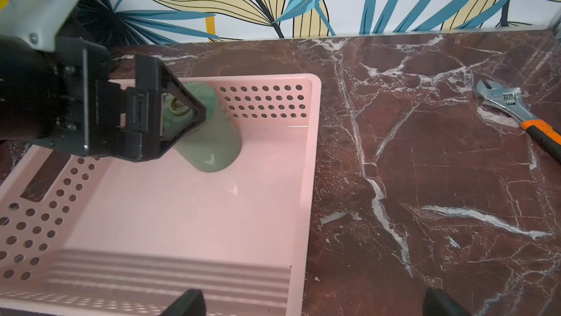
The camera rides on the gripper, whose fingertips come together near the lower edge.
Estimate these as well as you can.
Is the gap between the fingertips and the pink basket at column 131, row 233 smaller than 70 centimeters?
yes

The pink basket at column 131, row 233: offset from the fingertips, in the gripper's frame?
left: 23.5 centimeters, then down: 11.5 centimeters, then forward: 16.7 centimeters

